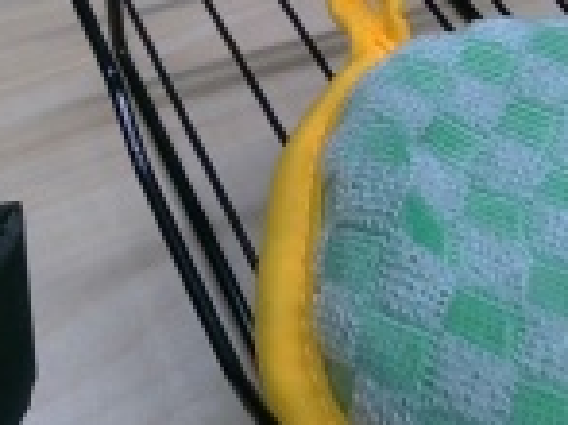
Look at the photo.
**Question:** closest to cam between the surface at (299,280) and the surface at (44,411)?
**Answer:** the surface at (299,280)

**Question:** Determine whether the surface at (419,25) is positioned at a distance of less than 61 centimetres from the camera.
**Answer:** yes

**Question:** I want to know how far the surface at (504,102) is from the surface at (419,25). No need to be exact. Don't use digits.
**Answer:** eleven centimetres

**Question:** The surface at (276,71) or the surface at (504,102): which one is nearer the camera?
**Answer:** the surface at (504,102)

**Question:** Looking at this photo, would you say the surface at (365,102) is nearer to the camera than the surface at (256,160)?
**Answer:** yes

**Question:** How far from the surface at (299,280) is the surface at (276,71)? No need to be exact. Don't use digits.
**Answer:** eleven centimetres

